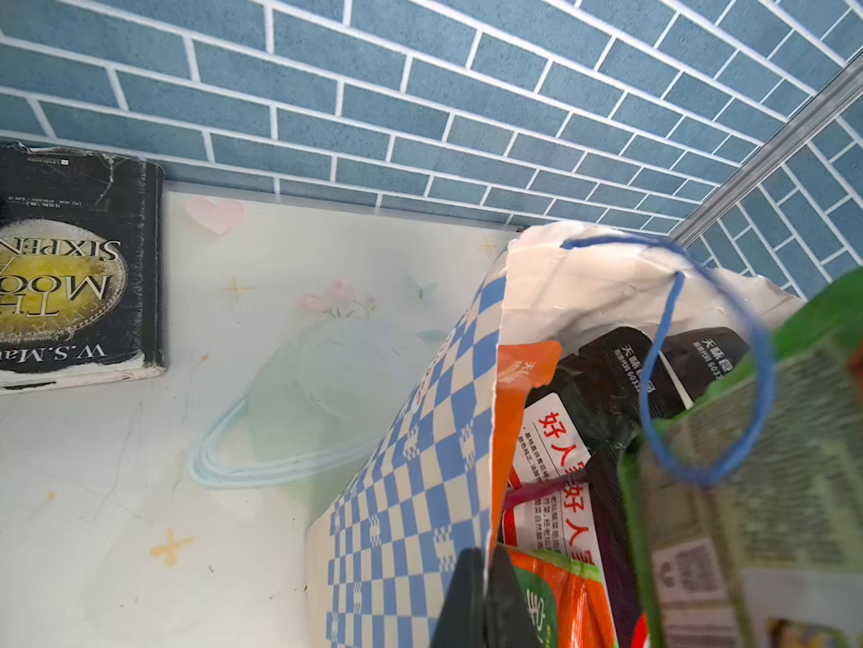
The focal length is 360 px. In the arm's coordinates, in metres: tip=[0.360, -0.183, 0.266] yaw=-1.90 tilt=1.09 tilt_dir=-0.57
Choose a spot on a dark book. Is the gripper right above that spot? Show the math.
Dark book: at (69, 282)
Going straight down, the gripper lands at: (350, 582)
Offset right in the image ≈ -0.256 m
Offset up in the image ≈ 0.190 m
Image right, in the arm's axes = (cos(yaw), sin(yaw)) = (cos(-1.90), sin(-1.90)) = (-0.323, -0.946)
Image up, in the arm's axes = (-sin(yaw), cos(yaw)) = (0.946, -0.323)
Move = offset right × image right + offset up × image up = -0.256 × (-0.323, -0.946) + 0.190 × (0.946, -0.323) = (0.262, 0.181) m
Target = tip + move = (0.360, -0.183) + (0.262, 0.181) = (0.622, -0.002) m
Distance to move = √(0.262² + 0.181²) = 0.318 m
Lined up (within 0.02 m)? 0.318 ≥ 0.02, so no
